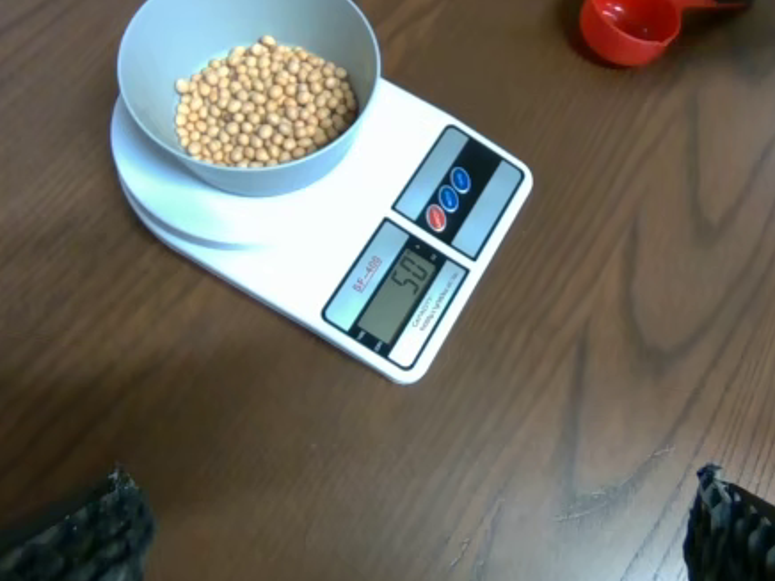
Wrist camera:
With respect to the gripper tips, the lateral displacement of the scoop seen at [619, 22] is 13.7 cm right.
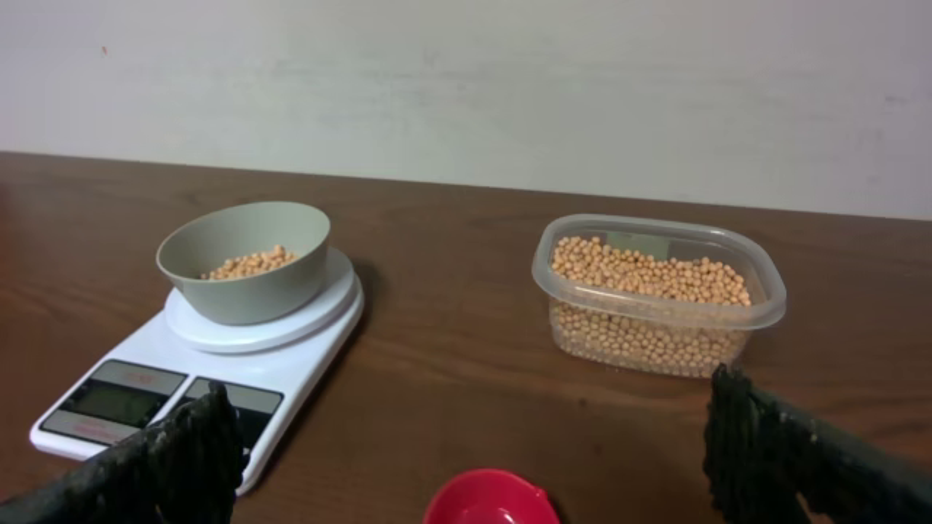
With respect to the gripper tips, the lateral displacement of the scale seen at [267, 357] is 13.5 cm left.
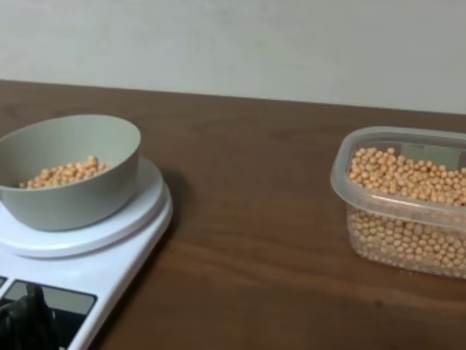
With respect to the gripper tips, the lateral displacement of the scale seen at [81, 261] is 13.5 cm left.
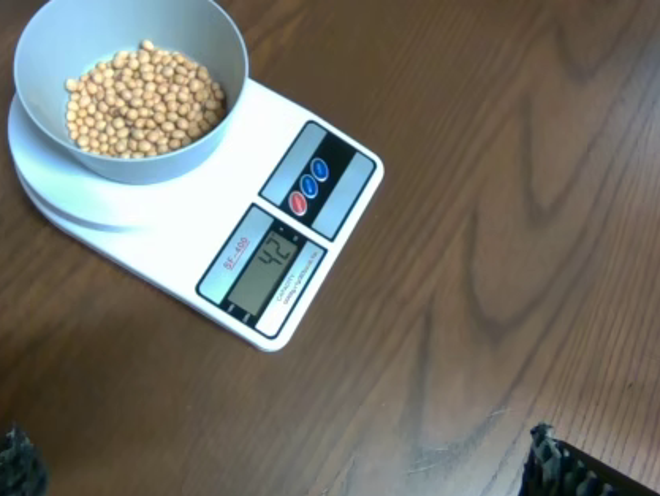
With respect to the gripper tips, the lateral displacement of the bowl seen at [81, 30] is 11.9 cm left.
